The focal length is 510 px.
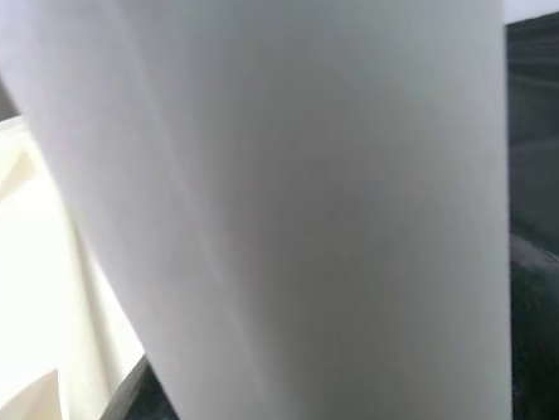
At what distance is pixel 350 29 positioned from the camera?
1.74 inches

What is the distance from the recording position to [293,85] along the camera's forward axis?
1.79 inches

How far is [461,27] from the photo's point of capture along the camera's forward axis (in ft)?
0.151

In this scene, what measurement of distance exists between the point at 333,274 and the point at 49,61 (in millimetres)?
34

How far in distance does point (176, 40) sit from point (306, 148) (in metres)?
0.015

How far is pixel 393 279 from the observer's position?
0.169ft

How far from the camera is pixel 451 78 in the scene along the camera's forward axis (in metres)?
0.047

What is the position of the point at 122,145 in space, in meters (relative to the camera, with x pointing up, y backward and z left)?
(0.006, -0.052, 0.015)

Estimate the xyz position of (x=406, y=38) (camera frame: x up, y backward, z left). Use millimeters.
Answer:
(15, -45, -11)

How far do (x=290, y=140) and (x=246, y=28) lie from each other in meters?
0.010

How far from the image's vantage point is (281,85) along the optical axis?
46mm

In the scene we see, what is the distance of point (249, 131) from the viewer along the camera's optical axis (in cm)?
4.8

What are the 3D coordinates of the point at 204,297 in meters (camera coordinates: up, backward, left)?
(-0.010, -0.057, 0.008)

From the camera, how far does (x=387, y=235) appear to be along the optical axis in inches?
1.95

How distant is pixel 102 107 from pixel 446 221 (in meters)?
0.035

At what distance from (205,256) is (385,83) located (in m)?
0.025

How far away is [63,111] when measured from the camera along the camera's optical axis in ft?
0.171
